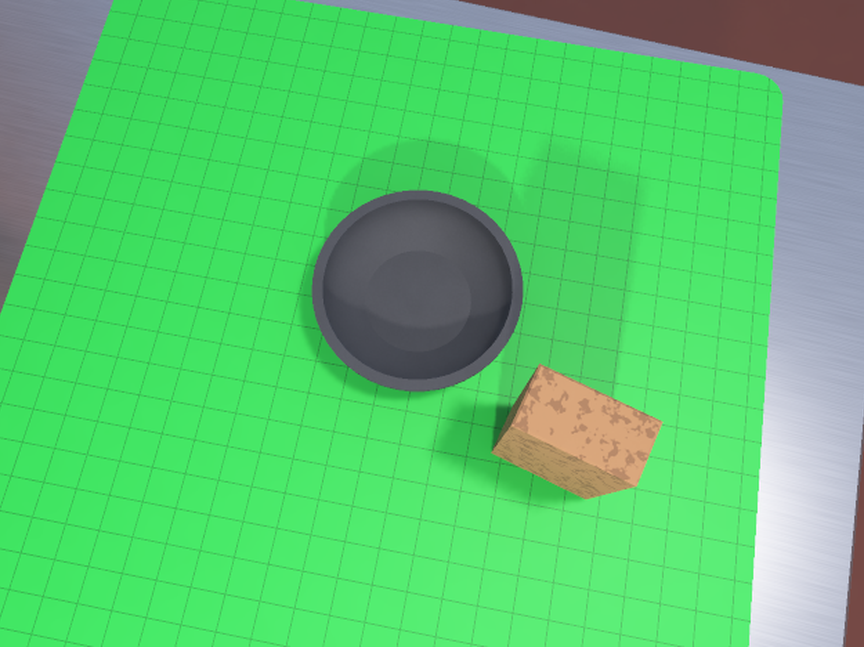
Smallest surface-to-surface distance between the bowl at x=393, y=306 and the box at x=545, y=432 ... 16 millimeters
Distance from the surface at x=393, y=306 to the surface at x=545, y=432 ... 105 millimeters
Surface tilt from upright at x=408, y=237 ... 58°
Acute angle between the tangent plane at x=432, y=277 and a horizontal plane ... 0°
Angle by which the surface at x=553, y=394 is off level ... 0°
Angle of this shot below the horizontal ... 74°
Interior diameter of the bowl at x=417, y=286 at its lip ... 73 millimeters
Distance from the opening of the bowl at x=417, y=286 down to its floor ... 18 millimeters
